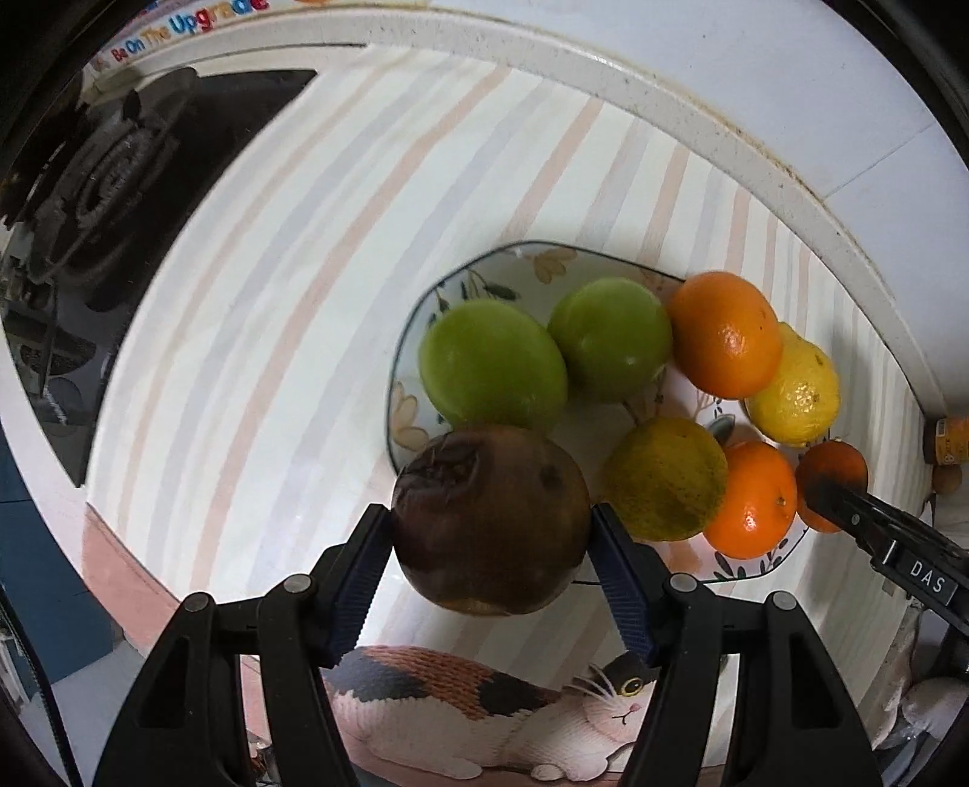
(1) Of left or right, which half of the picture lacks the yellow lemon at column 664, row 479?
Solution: left
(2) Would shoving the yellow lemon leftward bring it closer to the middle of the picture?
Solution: yes
